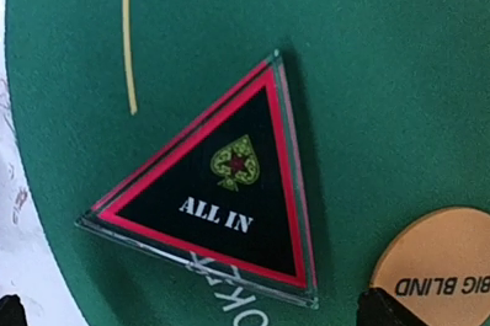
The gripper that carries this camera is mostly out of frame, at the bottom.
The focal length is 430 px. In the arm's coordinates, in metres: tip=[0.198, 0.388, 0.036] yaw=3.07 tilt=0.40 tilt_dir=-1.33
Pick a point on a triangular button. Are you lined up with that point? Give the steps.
Triangular button: at (217, 197)
Where the gripper would land: (203, 282)
Offset right in the picture ≈ 0.005 m
Offset up in the picture ≈ 0.027 m
Picture right, in the arm's axes = (cos(yaw), sin(yaw)) = (cos(3.07), sin(3.07)) = (-0.997, 0.072)
Picture up, in the arm's axes = (-sin(yaw), cos(yaw)) = (-0.072, -0.997)
Move = offset right · picture right + offset up · picture up = 0.005 · (-0.997, 0.072) + 0.027 · (-0.072, -0.997) = (-0.007, -0.027) m
Goal = tip + move = (0.198, 0.388) + (-0.007, -0.027) = (0.191, 0.361) m
Length of the move = √((-0.007)² + (-0.027)²) = 0.028 m
Lined up (within 0.02 m)? 0.028 ≥ 0.02, so no
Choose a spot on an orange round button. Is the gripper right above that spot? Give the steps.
Orange round button: at (447, 267)
Where the gripper would land: (203, 282)
Offset right in the picture ≈ 0.073 m
Offset up in the picture ≈ 0.003 m
Picture right, in the arm's axes = (cos(yaw), sin(yaw)) = (cos(3.07), sin(3.07)) = (-0.997, 0.072)
Picture up, in the arm's axes = (-sin(yaw), cos(yaw)) = (-0.072, -0.997)
Move = offset right · picture right + offset up · picture up = 0.073 · (-0.997, 0.072) + 0.003 · (-0.072, -0.997) = (-0.073, 0.002) m
Goal = tip + move = (0.198, 0.388) + (-0.073, 0.002) = (0.125, 0.390) m
Length of the move = √((-0.073)² + 0.002²) = 0.073 m
Lined up (within 0.02 m)? 0.073 ≥ 0.02, so no
